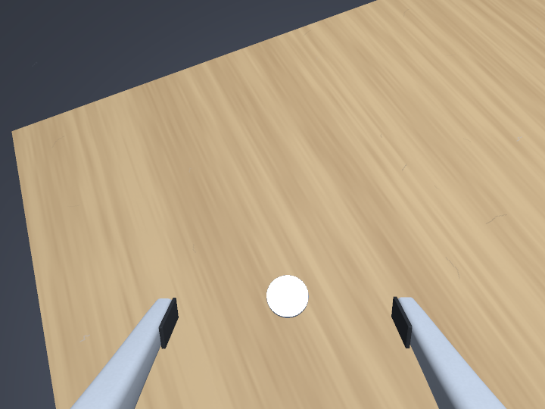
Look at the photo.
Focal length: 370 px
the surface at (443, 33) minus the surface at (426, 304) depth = 8 centimeters
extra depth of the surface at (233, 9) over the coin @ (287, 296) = 10 centimeters
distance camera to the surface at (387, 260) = 17 centimeters
